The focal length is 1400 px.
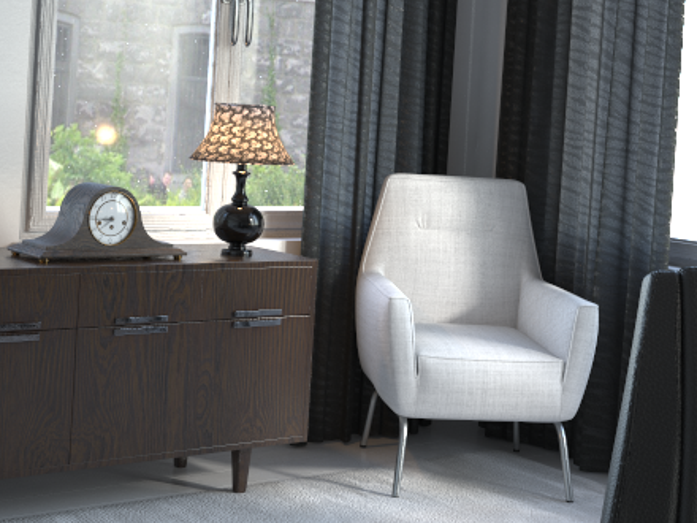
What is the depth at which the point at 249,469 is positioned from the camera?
12.9 ft

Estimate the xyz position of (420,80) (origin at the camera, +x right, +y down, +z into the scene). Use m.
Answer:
(0.22, -0.56, 4.29)

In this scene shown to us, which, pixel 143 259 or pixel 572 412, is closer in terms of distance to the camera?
pixel 143 259

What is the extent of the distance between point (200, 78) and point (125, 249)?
2.54ft

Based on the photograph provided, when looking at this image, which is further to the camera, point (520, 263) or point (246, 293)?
point (520, 263)

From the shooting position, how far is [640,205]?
13.2ft

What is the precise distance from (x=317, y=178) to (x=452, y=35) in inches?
28.0

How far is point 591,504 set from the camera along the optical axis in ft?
12.5

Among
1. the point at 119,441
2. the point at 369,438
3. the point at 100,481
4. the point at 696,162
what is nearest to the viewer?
the point at 119,441

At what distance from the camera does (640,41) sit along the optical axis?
403 cm

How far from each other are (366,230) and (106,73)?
98 cm

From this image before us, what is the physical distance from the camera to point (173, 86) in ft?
13.0

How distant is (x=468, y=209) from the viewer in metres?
4.21

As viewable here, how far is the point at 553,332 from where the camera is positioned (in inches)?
153

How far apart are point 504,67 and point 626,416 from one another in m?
2.57

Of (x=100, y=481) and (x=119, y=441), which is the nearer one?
(x=119, y=441)

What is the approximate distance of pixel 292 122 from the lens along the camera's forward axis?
167 inches

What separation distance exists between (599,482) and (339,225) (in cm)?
104

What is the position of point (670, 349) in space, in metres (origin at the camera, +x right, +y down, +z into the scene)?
(0.46, 0.12, 2.06)

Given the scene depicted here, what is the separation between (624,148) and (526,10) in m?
0.58

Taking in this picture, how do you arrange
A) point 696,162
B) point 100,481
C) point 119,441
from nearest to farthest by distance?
point 119,441
point 100,481
point 696,162

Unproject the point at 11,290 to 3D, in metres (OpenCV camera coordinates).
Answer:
(-0.76, 0.07, 3.18)

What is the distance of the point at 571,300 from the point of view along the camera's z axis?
3854 millimetres
